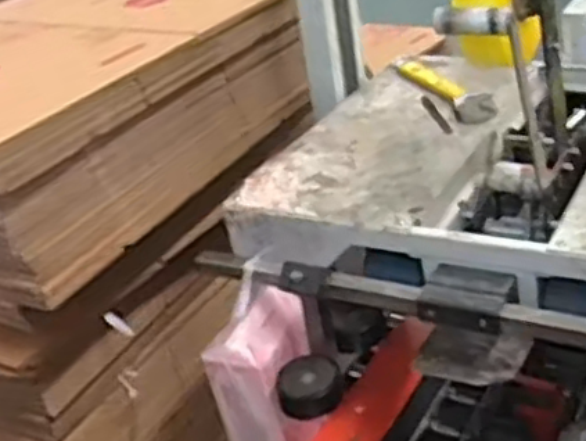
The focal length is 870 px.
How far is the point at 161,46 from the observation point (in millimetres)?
1212

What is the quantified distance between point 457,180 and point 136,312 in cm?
54.7

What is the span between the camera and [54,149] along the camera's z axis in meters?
1.08

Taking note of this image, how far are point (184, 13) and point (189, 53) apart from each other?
105mm

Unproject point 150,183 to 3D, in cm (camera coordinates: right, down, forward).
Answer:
(-19.3, -5.3, 123.1)

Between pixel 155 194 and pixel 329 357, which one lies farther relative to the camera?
pixel 155 194

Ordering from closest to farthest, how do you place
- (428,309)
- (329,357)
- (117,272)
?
(428,309) → (329,357) → (117,272)

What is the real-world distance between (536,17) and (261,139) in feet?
2.00

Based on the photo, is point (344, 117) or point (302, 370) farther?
point (344, 117)

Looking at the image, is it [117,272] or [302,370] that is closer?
[302,370]

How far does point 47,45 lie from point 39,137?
30.0cm

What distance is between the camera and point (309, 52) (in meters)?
1.32

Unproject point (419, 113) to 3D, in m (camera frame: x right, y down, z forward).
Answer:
(0.183, -0.156, 1.239)

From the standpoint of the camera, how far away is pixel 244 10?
132.6cm

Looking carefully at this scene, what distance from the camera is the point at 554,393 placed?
125.9 cm

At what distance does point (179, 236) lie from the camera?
1338mm

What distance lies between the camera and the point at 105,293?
1.26 m

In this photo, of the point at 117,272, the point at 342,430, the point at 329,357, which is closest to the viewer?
the point at 329,357

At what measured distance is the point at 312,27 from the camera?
1290 mm

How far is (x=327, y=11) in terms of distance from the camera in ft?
4.20

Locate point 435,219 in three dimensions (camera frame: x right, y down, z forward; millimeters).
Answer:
(168, -1, 1012)

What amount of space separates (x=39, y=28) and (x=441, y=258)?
819mm

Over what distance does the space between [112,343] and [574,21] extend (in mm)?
839
